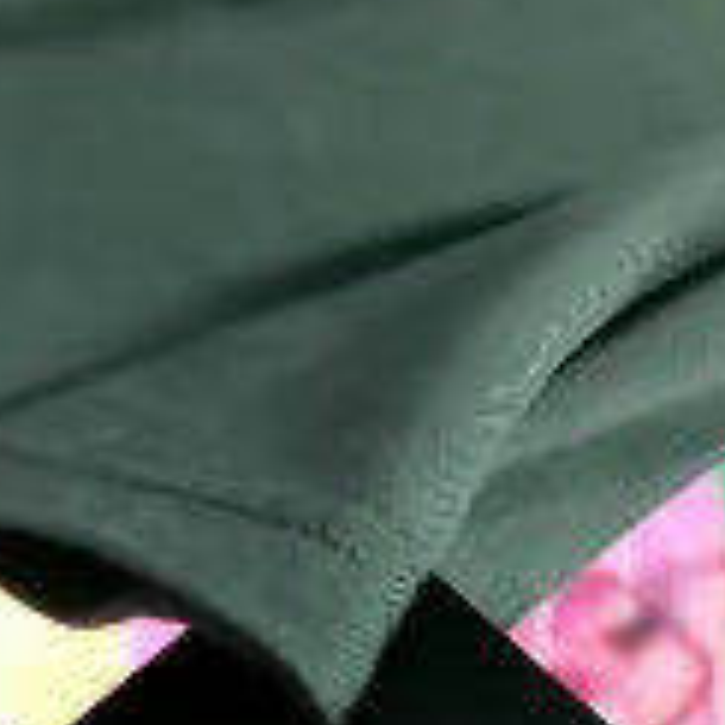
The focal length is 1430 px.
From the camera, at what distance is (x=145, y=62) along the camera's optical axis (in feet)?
0.952

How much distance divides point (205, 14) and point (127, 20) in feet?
0.056

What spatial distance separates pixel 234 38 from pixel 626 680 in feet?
0.683

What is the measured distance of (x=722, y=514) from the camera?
16.20 inches

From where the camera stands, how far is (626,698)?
39.6 cm

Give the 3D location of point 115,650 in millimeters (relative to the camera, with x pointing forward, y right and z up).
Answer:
(300, -52, -61)

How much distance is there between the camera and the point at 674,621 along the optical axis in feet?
1.328

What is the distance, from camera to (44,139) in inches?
10.94

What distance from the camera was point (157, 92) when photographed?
29.1 cm

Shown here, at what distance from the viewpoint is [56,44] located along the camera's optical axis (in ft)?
0.917

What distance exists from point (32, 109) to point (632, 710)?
235 millimetres

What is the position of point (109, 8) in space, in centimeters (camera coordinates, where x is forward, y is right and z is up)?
(28.4, -5.0, 7.1)

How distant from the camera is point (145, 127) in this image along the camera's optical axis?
289mm

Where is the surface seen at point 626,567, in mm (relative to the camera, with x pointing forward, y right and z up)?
(392, 72, -56)

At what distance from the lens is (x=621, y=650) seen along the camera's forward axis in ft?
1.290
